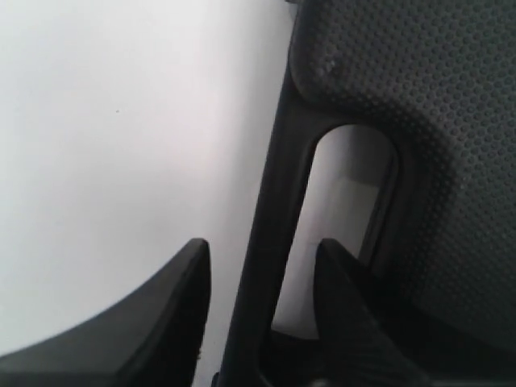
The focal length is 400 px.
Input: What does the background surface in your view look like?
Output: It is a plain, smooth, pale grey surface.
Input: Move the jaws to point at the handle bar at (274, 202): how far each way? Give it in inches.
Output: 0.2 inches right; 0.9 inches up
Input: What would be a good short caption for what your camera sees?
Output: Gripper reaching for a dark handle
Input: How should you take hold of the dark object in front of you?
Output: Close your fingers around the bar beside the opening and grip it firmly before pulling.
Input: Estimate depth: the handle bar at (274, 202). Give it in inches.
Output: 5.0 inches
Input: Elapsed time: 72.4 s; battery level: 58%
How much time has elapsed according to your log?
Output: The elapsed time is 72.4 s.
